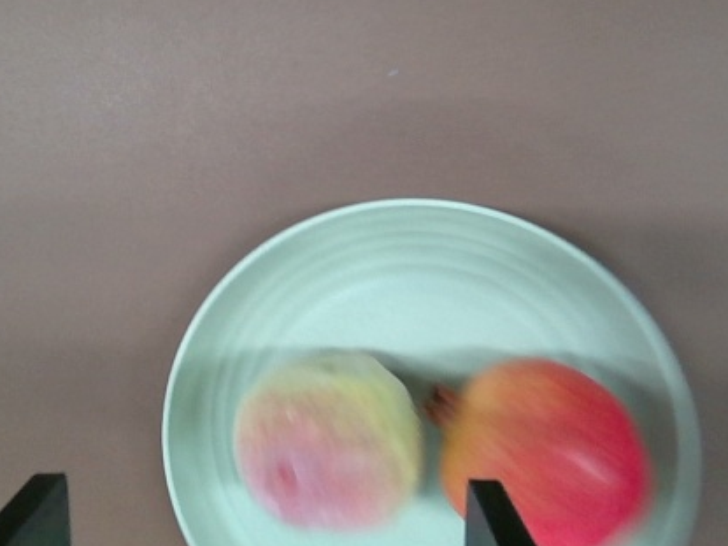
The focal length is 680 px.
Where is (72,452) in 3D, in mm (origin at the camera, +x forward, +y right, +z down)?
(345, -151, 93)

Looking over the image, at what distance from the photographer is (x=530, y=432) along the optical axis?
264mm

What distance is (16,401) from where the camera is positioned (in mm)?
342

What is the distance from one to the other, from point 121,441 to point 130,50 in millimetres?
193

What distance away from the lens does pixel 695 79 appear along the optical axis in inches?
11.28

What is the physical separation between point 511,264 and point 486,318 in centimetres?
2.7

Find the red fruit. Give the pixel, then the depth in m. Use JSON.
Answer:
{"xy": [549, 455], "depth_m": 0.261}

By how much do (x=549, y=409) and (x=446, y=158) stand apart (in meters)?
0.11

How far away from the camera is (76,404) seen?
1.114 feet

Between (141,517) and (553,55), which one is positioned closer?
(553,55)

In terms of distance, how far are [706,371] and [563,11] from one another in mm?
167

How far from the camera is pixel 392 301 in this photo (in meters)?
0.31

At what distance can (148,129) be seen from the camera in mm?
311

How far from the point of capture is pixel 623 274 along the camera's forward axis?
0.30m

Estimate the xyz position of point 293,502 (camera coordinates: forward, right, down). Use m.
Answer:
(0.269, -0.028, 0.090)

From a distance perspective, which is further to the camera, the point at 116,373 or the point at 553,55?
the point at 116,373

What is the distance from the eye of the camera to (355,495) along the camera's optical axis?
0.878 ft

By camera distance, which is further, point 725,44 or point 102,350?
point 102,350
